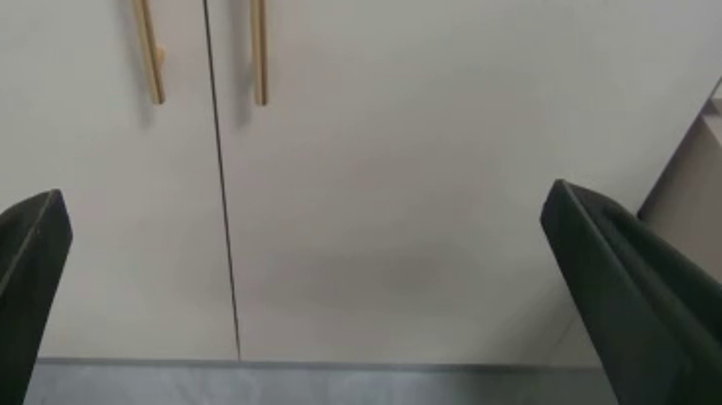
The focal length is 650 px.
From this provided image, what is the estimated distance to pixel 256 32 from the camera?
44.5 centimetres

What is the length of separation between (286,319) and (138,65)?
377mm

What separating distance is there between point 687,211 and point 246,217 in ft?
1.32

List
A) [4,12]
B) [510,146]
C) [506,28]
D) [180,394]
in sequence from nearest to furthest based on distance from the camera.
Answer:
[4,12] → [506,28] → [510,146] → [180,394]

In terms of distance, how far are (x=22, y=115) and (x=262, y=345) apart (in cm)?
41.6

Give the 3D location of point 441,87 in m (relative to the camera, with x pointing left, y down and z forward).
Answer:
(-0.060, -0.090, 0.527)

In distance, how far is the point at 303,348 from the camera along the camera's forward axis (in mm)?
804

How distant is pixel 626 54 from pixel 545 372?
578mm

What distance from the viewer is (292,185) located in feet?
1.94

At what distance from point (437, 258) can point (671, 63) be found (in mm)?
275

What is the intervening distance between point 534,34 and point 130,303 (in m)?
0.50

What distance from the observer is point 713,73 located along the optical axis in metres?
0.55

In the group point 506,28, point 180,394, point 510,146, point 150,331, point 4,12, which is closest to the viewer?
point 4,12

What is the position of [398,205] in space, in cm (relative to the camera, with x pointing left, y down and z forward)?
(-3.2, 0.3, 62.5)

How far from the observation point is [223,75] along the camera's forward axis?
0.49m

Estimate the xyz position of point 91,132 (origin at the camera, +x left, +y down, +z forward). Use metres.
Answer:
(0.230, -0.060, 0.519)

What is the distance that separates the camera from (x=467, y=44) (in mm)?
500

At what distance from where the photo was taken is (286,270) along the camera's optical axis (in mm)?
681

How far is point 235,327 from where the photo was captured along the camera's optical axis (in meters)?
0.76

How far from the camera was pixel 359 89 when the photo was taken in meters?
0.52

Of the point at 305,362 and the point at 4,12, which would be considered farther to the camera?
the point at 305,362

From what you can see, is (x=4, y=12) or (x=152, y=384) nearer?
(x=4, y=12)

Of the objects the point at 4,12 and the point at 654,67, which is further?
the point at 654,67
